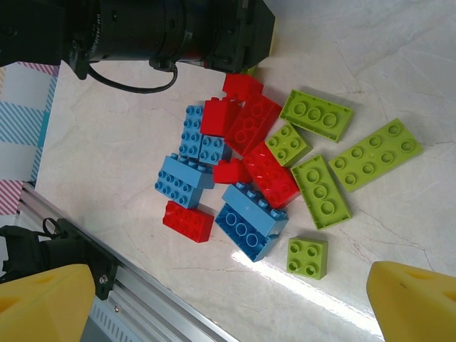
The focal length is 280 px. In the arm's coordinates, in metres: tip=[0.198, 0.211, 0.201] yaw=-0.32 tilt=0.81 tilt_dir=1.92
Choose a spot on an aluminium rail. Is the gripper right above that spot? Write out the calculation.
Aluminium rail: at (142, 299)
Where the gripper would land: (345, 236)
Error right in the picture ≈ -0.279 m
Error up in the picture ≈ -0.099 m
Picture right, in the arm's axes = (cos(yaw), sin(yaw)) = (cos(-0.32), sin(-0.32)) = (0.949, -0.315)
Picture up, in the arm's axes = (-sin(yaw), cos(yaw)) = (0.315, 0.949)
Move = error right · picture right + error up · picture up = -0.279 · (0.949, -0.315) + (-0.099) · (0.315, 0.949) = (-0.296, -0.006) m
Target = tip + move = (0.198, 0.211) + (-0.296, -0.006) = (-0.098, 0.205) m
Distance to move = √((-0.296)² + (-0.006)²) = 0.296 m
Lined up (within 0.02 m)? 0.296 ≥ 0.02, so no
